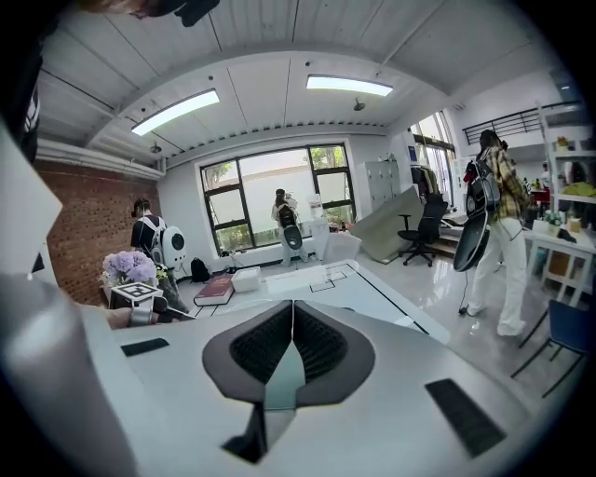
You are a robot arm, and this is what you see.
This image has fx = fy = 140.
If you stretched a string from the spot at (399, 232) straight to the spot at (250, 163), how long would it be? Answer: 3.41 m
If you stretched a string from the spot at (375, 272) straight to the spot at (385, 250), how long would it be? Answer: 0.64 m
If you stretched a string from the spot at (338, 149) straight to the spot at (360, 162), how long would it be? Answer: 0.67 m
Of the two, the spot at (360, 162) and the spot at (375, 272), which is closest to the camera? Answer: the spot at (375, 272)
